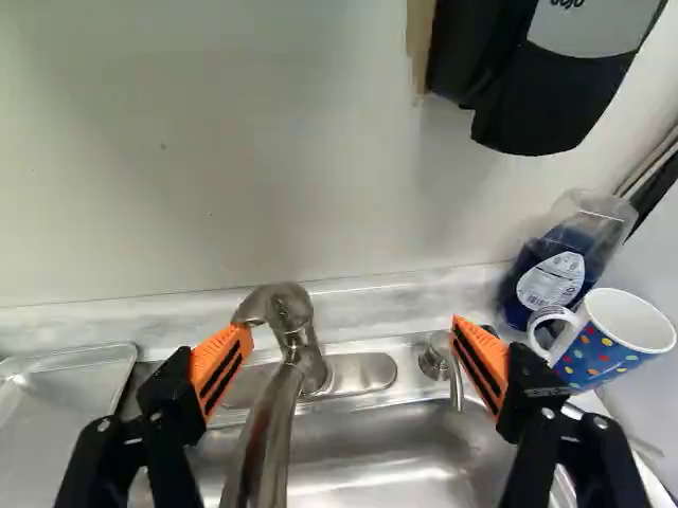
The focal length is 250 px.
what is distance of the faucet seen at 272,429 to the camera
(Unit: m) Tell me briefly.
I'd estimate 0.155 meters.
Estimate the distance between the camera and the dotted mug seen at 606,355. (Unit: m) Tell me briefly.
Close to 0.269 meters.
distance camera the surface at 197,69
(Unit: m) Tell me briefly.
Its depth is about 0.197 meters.
